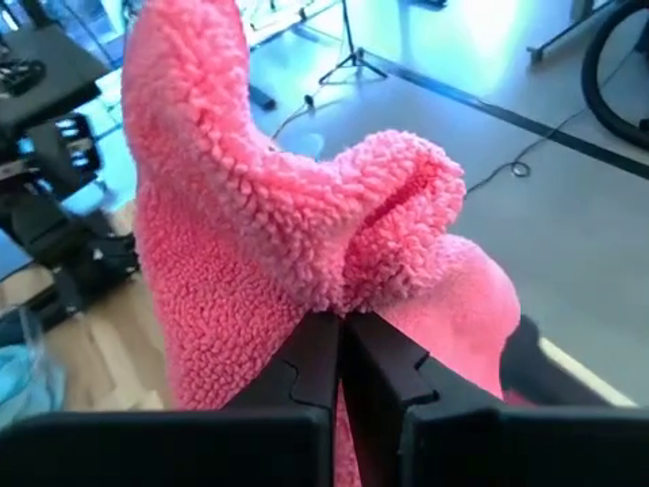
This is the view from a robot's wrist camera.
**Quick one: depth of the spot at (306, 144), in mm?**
Approx. 2364 mm

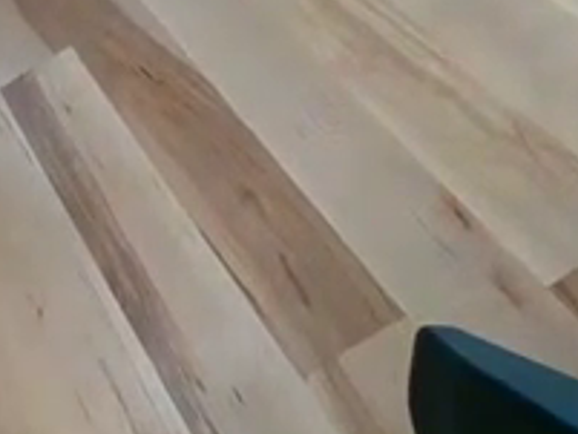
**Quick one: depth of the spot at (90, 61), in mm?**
Approx. 467 mm

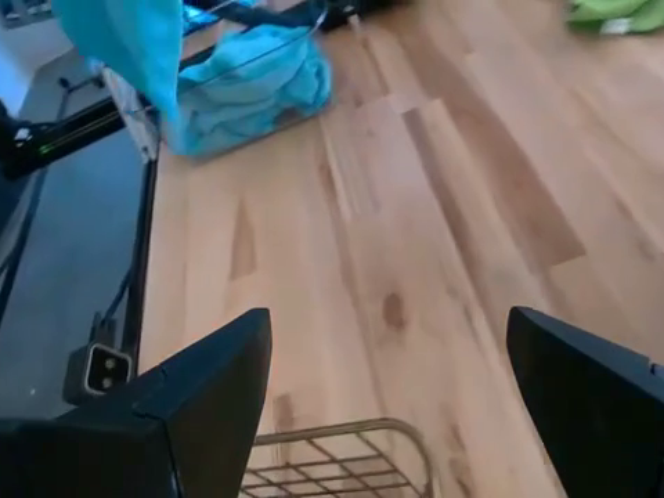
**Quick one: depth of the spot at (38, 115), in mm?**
Approx. 2958 mm

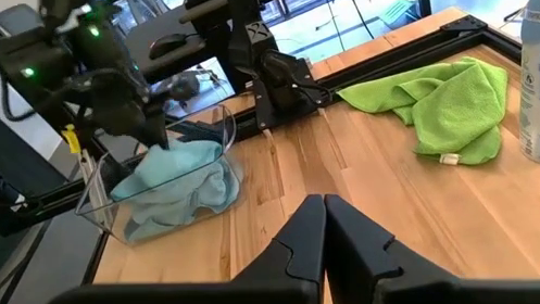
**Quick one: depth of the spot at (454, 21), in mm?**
Approx. 648 mm

